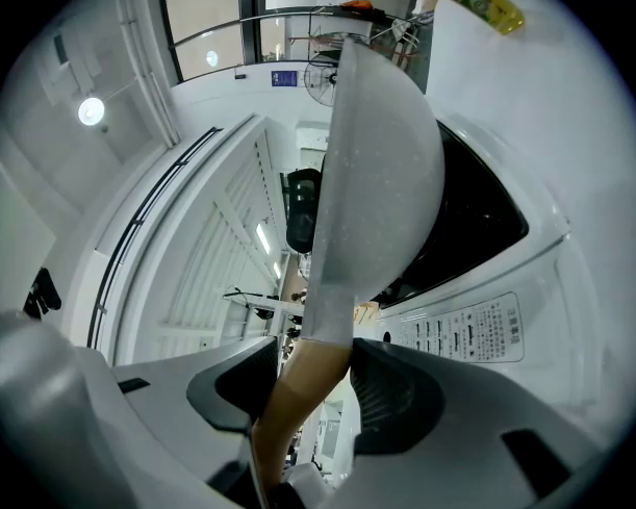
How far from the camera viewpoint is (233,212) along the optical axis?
95.03 inches

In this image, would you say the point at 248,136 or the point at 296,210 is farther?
the point at 248,136

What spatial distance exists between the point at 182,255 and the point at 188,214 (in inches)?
21.66

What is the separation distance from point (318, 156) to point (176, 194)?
243.4 centimetres

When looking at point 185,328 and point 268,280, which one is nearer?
point 185,328

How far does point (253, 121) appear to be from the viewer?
2.374 metres

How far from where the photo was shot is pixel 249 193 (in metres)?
3.222

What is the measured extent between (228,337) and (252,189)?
3185 millimetres

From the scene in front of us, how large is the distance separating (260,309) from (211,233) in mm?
1510

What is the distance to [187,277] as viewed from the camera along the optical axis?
1754 millimetres

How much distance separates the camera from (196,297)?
6.360ft

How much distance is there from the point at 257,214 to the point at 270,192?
863mm

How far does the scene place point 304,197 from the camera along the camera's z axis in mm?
572

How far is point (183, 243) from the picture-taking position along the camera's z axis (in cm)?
140.3

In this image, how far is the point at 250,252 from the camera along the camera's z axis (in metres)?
3.660

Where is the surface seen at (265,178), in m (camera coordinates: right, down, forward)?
(-1.355, -2.005, 3.825)

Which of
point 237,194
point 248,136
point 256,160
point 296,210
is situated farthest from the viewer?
point 256,160

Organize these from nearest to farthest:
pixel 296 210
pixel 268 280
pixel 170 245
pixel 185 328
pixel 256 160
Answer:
pixel 296 210, pixel 170 245, pixel 185 328, pixel 256 160, pixel 268 280

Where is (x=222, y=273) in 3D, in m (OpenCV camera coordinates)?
(-1.750, 0.329, 2.604)

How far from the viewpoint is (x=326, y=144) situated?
261.3 centimetres

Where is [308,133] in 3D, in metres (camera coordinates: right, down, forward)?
(-0.164, -2.195, 2.488)

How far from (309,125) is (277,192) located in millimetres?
2106

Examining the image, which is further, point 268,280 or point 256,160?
point 268,280
